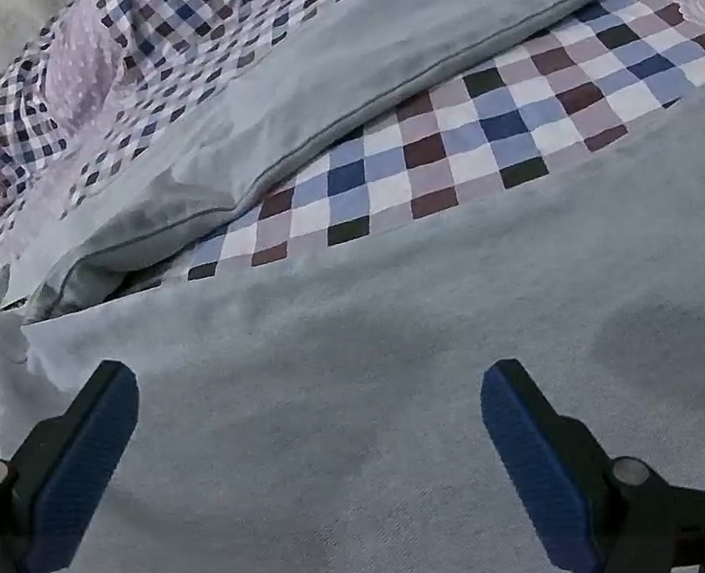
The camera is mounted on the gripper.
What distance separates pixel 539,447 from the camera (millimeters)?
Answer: roughly 87 mm
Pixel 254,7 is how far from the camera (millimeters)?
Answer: roughly 711 mm
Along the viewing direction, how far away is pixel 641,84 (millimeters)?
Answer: roughly 236 mm
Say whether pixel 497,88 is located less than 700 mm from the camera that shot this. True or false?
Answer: true
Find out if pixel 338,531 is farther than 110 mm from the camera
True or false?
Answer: true
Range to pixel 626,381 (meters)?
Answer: roughly 0.142 m
